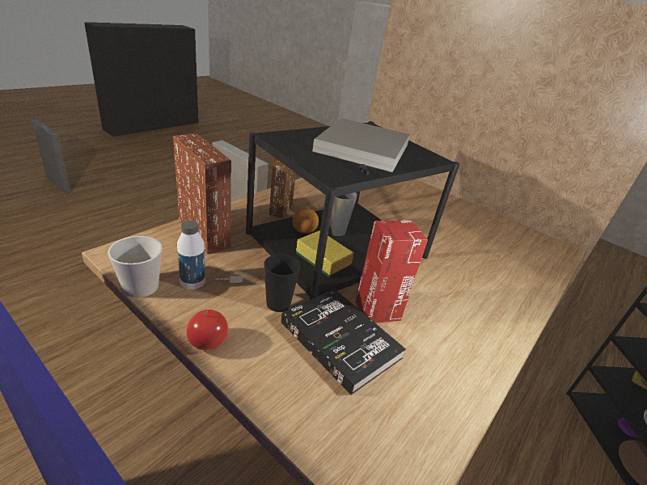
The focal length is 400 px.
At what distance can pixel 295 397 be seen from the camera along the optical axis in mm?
627

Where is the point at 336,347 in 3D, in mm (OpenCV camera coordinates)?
(23, 182, 690)

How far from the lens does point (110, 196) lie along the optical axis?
2.575 meters

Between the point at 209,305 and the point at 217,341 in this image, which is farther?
the point at 209,305

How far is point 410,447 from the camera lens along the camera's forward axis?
1.914 feet

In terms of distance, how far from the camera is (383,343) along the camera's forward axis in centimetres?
71.3

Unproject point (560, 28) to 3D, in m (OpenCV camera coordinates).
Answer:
(0.602, -0.544, 1.017)

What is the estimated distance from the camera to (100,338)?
1.643 meters

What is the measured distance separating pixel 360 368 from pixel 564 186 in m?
0.864

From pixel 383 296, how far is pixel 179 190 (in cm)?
53.5

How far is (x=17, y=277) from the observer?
186.5 cm

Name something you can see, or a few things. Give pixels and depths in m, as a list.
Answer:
- bottle [191, 256]: 0.755 m
- book [343, 339]: 0.708 m
- cup [341, 213]: 0.964 m

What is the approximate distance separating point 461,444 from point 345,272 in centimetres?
40.6

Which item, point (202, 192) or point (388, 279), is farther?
point (202, 192)

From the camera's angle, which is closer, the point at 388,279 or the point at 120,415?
the point at 388,279

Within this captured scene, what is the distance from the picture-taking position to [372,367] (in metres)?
0.666

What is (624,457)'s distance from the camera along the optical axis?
1484 millimetres

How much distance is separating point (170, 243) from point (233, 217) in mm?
189
